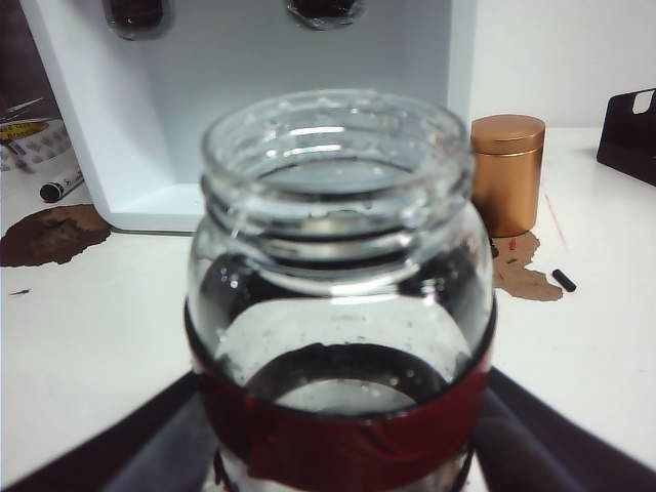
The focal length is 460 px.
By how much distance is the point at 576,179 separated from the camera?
35.8 centimetres

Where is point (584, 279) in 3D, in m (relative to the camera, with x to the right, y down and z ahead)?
(0.135, 0.019, 0.253)

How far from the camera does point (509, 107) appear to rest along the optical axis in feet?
1.54

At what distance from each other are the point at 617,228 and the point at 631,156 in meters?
0.10

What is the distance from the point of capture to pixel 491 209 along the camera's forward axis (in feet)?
0.96

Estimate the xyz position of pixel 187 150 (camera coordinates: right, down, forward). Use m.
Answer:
(-0.109, -0.070, 0.346)

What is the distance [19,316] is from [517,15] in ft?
1.49

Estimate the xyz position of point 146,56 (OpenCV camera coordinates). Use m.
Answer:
(-0.124, -0.125, 0.311)

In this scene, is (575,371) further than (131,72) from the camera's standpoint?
No

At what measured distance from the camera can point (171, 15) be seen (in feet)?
0.85

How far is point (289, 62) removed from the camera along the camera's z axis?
0.957 ft

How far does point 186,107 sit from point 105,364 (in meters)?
0.18

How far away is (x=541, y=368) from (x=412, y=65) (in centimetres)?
17.4

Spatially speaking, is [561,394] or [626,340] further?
[626,340]

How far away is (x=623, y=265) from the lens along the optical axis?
0.26m

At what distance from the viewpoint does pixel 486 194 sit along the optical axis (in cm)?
28.7

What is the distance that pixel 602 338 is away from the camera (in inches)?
8.44

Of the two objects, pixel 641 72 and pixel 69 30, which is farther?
pixel 641 72

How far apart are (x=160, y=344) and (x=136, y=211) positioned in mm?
129

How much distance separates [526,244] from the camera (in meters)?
0.29

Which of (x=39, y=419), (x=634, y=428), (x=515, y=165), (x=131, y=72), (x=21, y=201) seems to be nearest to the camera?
(x=634, y=428)

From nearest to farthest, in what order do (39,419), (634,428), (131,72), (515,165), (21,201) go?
(634,428)
(39,419)
(515,165)
(131,72)
(21,201)

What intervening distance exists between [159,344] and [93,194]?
149mm
